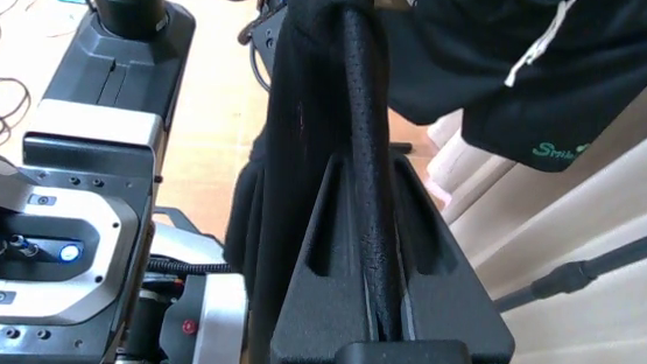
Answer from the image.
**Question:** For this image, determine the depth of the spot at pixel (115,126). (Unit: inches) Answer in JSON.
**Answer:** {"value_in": 18.7}

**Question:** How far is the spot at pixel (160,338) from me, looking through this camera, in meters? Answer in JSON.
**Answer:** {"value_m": 0.861}

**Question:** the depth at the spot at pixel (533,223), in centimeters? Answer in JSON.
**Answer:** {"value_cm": 91.6}

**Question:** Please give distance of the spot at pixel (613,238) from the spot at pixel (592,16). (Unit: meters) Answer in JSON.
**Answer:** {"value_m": 0.473}

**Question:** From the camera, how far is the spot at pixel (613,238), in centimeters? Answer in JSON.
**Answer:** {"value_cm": 72.8}

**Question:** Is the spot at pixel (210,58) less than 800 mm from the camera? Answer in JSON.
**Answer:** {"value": false}

